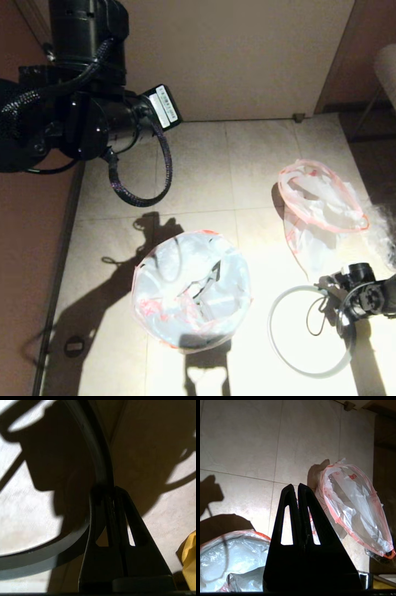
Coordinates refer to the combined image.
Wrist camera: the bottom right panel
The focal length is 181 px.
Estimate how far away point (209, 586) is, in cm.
42.9
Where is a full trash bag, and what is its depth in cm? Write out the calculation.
Position in the image: (355, 507)
Edge pixels: (330, 464), (378, 555)
Size in the image = sqrt((378 - 330)^2 + (555 - 464)^2) = 103 px
Actual size ≈ 34.9 cm
Distance from the camera = focal length * actual size / size in the image = 181 * 34.9 / 103 = 61.3 cm
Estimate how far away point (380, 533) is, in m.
0.523
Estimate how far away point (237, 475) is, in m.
0.705
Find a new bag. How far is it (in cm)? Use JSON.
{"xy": [213, 562], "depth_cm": 40.2}
